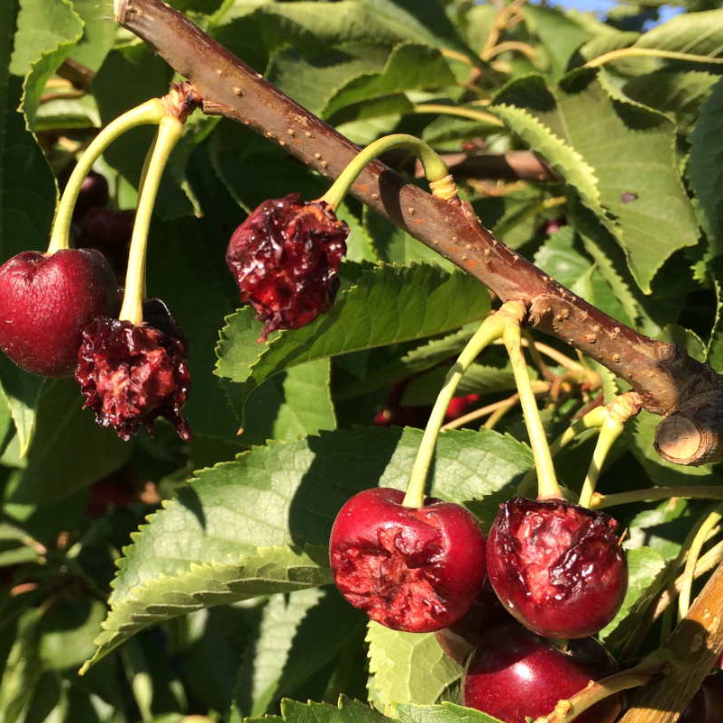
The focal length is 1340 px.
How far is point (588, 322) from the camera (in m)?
0.207
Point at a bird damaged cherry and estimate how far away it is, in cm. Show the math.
Position in the image: (407, 559)
Opposite edges: (332, 530), (480, 588)
Size in the image = √((480 - 332)² + (588 - 530)²) = 159 px
Real size ≈ 2.4 cm
Depth = focal length · real size / size in the image = 1340 · 2.4 / 159 = 20.2 cm
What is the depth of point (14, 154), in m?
0.280
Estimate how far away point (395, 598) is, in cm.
20.7
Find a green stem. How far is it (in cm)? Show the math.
Position in the image: (145, 218)
Opposite edges: (127, 321), (169, 115)
Size in the image = √((169 - 127)² + (321 - 115)²) = 210 px
Real size ≈ 3.1 cm
Depth = focal length · real size / size in the image = 1340 · 3.1 / 210 = 19.8 cm
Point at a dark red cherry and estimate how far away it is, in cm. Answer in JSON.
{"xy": [539, 687], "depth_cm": 21.7}
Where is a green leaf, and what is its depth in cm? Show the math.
Position in the image: (353, 321)
Opposite edges: (218, 361), (478, 283)
Size in the image = √((478 - 218)² + (361 - 283)²) = 271 px
Real size ≈ 5.0 cm
Depth = focal length · real size / size in the image = 1340 · 5.0 / 271 = 24.7 cm
